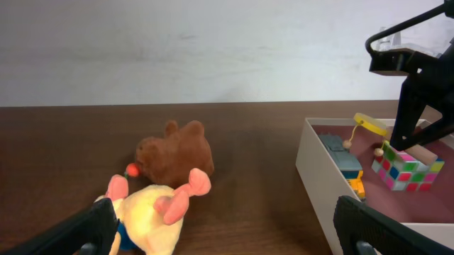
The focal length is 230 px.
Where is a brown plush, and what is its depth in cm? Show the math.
Pixel: (171, 155)
Edges: (137, 167), (207, 141)
Apparent size = √((207 − 137)² + (167 − 141)²) = 75 px
Actual size ≈ 11.0 cm
Depth = focal length × actual size / apparent size = 230 × 11.0 / 75 = 33.7 cm
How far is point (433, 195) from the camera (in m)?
0.342
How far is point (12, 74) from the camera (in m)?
0.541
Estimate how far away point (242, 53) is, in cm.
57.3
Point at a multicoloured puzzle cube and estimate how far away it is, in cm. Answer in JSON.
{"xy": [406, 174], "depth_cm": 33.1}
